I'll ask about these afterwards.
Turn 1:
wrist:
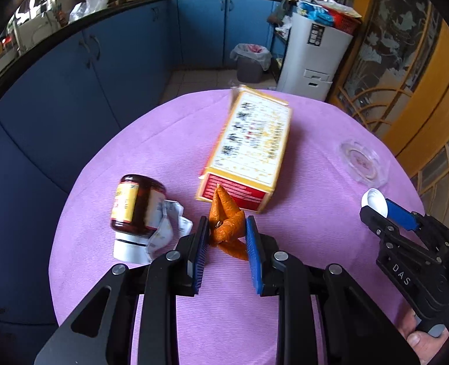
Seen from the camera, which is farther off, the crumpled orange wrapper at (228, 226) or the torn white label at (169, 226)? the torn white label
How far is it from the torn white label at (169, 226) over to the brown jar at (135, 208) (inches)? 1.2 inches
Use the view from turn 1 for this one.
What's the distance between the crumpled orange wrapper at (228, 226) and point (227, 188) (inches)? 1.8 inches
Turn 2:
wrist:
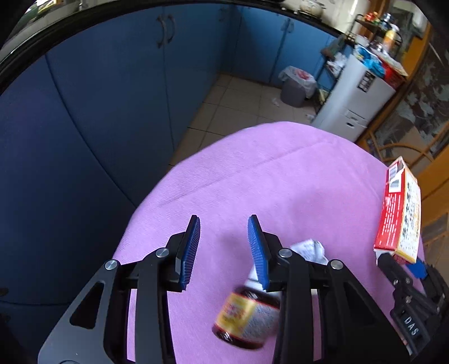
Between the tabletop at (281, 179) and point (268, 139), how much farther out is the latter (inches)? 1.3 inches
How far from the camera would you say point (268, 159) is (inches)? 8.2 inches
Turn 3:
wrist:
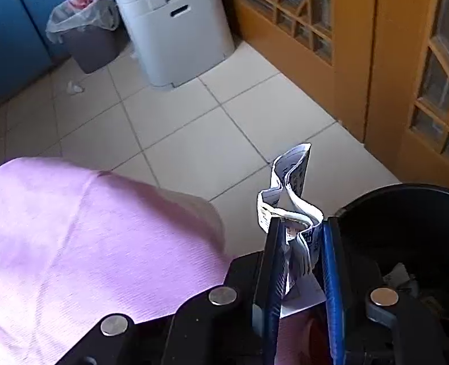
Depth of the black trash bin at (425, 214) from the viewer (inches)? 14.3 inches
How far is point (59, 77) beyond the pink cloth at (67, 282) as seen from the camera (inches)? 49.6 inches
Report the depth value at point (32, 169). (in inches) 11.8 inches
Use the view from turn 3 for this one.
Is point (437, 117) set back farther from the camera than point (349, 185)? no
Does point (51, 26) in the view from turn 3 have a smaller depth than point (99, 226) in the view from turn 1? no
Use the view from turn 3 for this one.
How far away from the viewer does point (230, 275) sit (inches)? 3.8 inches
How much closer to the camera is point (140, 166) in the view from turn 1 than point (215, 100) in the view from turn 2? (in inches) 40.7 inches
